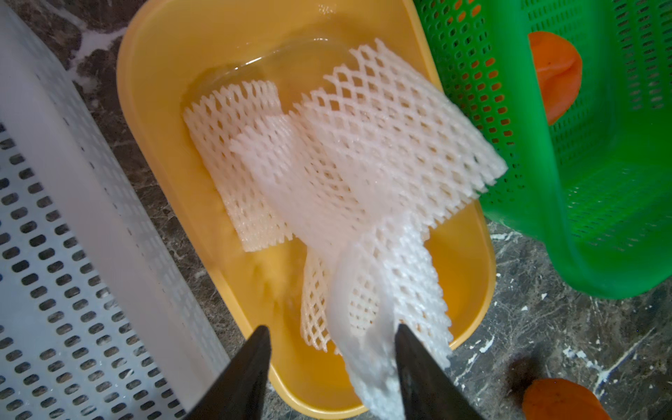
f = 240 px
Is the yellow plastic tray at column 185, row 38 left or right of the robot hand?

That's left.

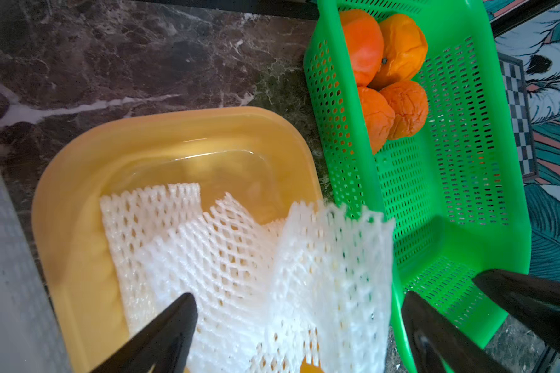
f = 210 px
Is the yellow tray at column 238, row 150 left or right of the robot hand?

That's left.

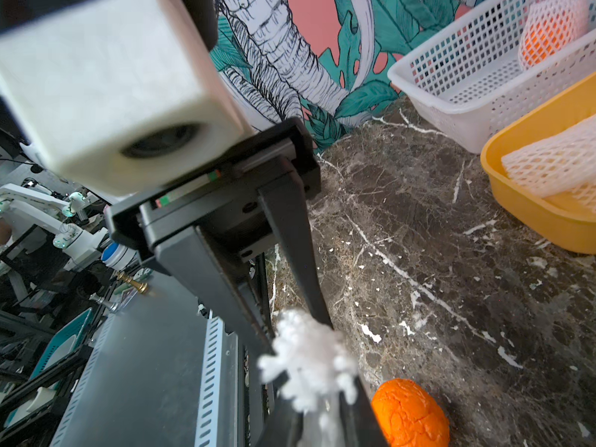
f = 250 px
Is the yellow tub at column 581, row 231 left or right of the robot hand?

That's right.

